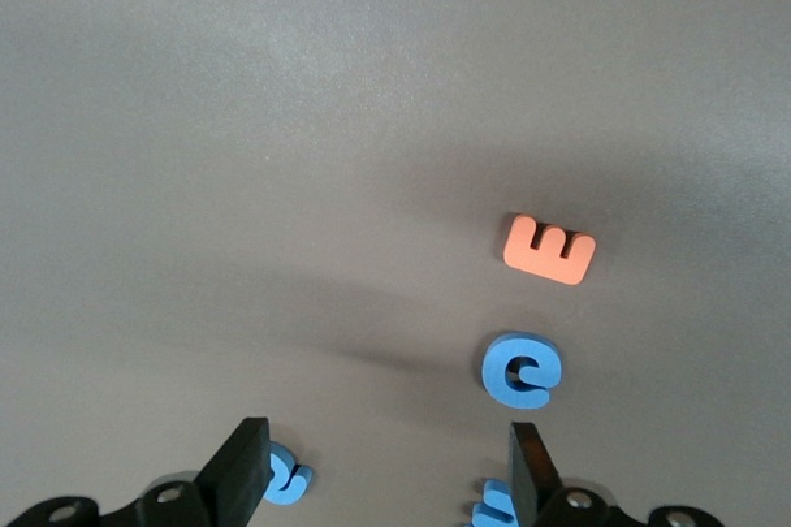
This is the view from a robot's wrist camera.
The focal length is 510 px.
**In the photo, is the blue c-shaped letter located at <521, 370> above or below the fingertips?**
above

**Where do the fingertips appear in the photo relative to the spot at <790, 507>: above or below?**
above

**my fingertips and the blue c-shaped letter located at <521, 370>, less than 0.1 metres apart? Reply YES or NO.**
YES

